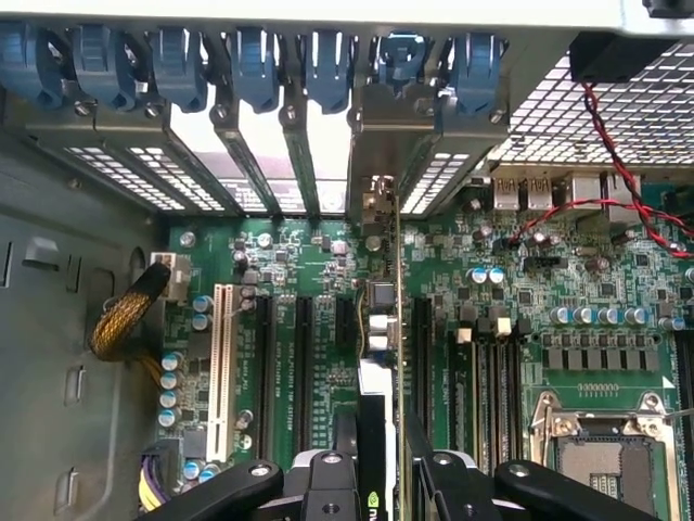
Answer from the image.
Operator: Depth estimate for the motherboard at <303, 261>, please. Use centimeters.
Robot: Roughly 23.3 centimeters
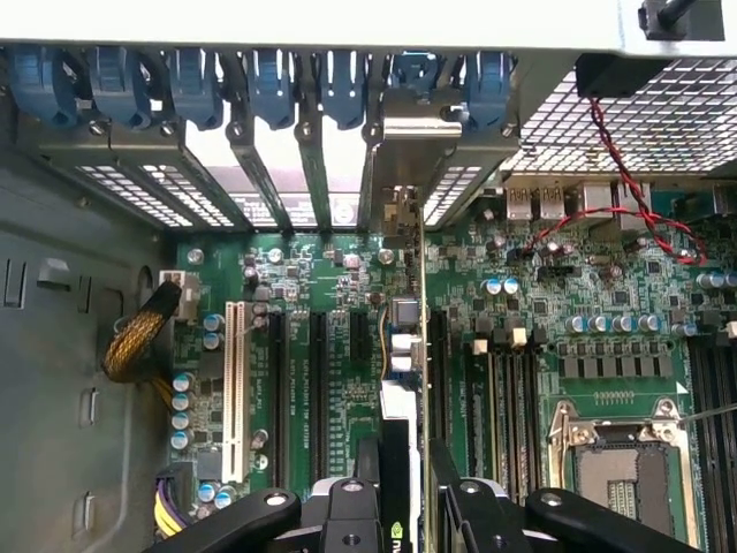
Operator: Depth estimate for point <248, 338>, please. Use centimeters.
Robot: Roughly 22.9 centimeters
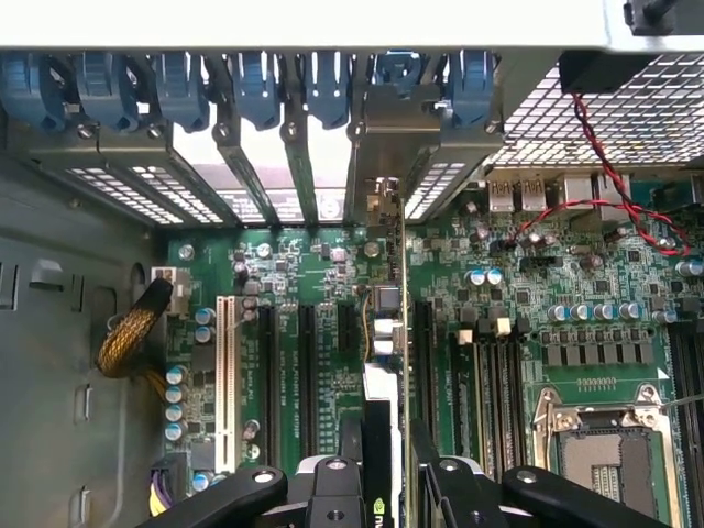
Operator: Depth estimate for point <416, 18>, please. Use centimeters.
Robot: Roughly 9.3 centimeters
